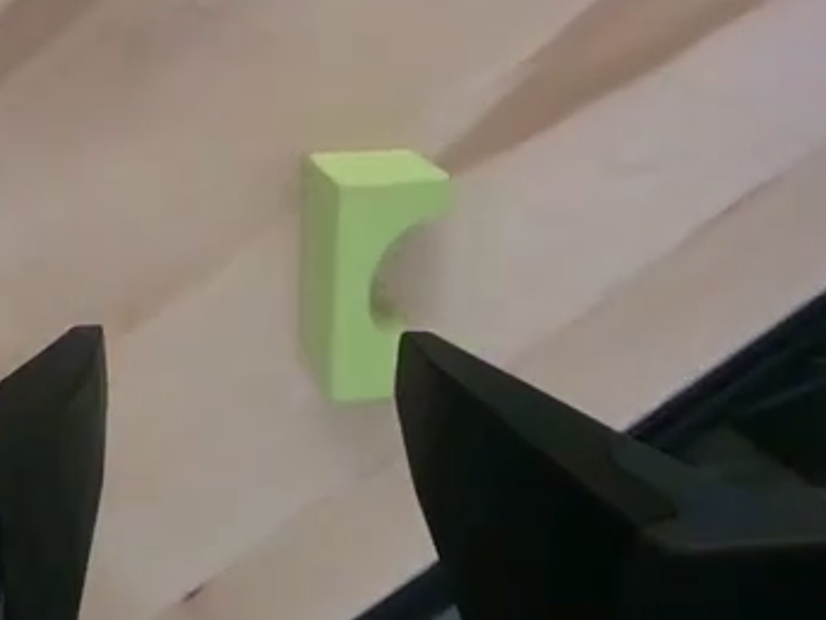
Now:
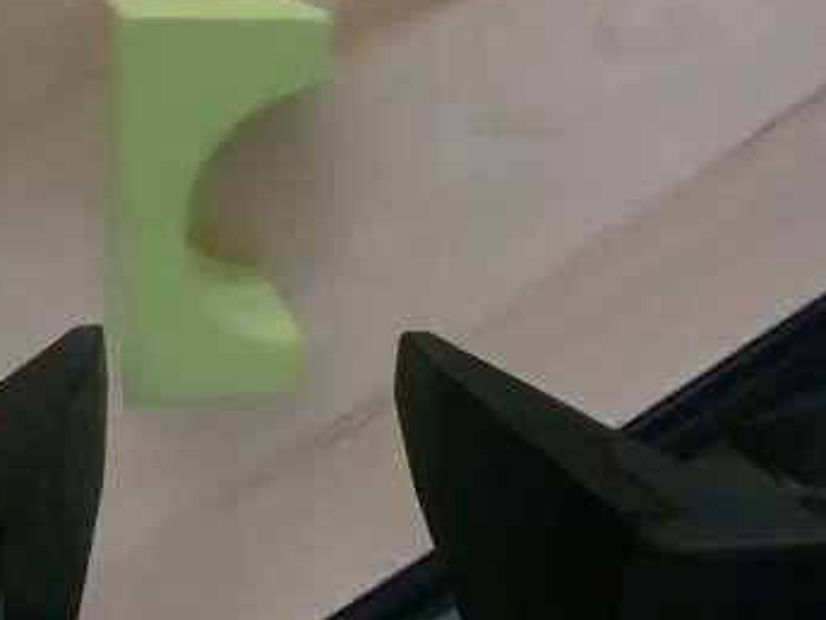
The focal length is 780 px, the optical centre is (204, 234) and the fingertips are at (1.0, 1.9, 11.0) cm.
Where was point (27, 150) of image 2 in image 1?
[254, 249]
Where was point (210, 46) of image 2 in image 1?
[386, 201]
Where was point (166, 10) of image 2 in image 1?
[358, 179]
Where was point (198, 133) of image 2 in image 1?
[379, 246]
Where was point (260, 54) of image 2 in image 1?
[414, 203]
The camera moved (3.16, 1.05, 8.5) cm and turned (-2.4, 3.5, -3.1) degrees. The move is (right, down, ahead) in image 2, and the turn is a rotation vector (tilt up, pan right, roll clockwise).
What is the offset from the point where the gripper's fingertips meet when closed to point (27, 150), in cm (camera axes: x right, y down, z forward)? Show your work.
In image 1: (254, 249)
Lens distortion: small
Without the rotation = (254, 249) rotated by (2.4, -3.5, 3.1) degrees = (206, 218)
Shift in x = 206 − 27 = 179 px
Pixels from centre = 206 − 204 = 2 px
Depth = (focal length × move right − pixels from centre × move ahead) / shift = (780 × 3.16 − 2 × 8.5) / 179 = (2464.8 − 17) / 179 = 2447.8 / 179 = 13.7 cm
Right of the camera = (x − centre x) × depth / focal length = (27 − 204) × 13.7 / 780 = -3.1 cm
Down from the camera = (y − centre y) × depth / focal length = (150 − 234) × 13.7 / 780 = -1.5 cm
From the fingertips = (right, down, depth) − fingertips = (-3.1, -1.5, 13.7) − (1.0, 1.9, 11.0) = (-4.1, -3.4, 2.7) cm
If I closed now, would that point be between the fingertips? no
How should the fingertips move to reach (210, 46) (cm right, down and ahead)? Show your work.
In image 1: (386, 201)
Lens distortion: small
Without the rotation = (386, 201) rotated by (2.4, -3.5, 3.1) degrees = (339, 177)
Shift in y = 177 − 46 = 131 px
Pixels from centre = 177 − 234 = -57 px
Depth = (focal length × move down − pixels from centre × move ahead) / shift = (780 × 1.05 − (-57) × 8.5) / 131 = (819 − (-484.5)) / 131 = 1303.5 / 131 = 10.0 cm
Right of the camera = (x − centre x) × depth / focal length = (210 − 204) × 10.0 / 780 = 0.1 cm
Down from the camera = (y − centre y) × depth / focal length = (46 − 234) × 10.0 / 780 = -2.4 cm
From the fingertips = (right, down, depth) − fingertips = (0.1, -2.4, 10.0) − (1.0, 1.9, 11.0) = (-0.9, -4.3, -1.0) cm
If I closed now, would that point be between the fingertips? no
